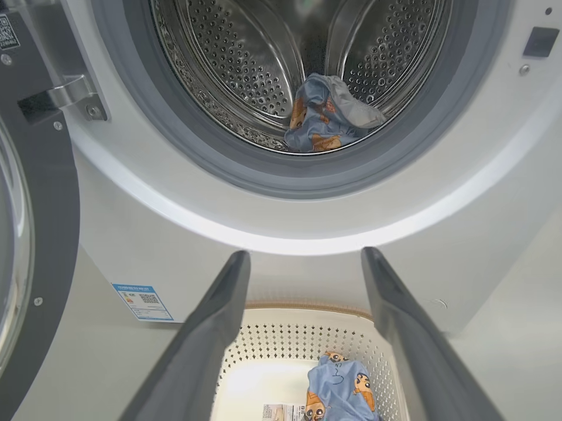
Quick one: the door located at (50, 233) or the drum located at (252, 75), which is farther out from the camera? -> The drum.
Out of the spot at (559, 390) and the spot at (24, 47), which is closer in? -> The spot at (24, 47).
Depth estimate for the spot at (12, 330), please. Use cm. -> 21.4 cm.
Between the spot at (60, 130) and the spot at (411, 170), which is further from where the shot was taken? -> The spot at (411, 170).
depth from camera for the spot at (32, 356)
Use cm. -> 23.0 cm.
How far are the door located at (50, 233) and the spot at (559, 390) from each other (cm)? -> 76.5 cm.
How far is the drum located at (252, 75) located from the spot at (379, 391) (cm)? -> 58.8 cm.
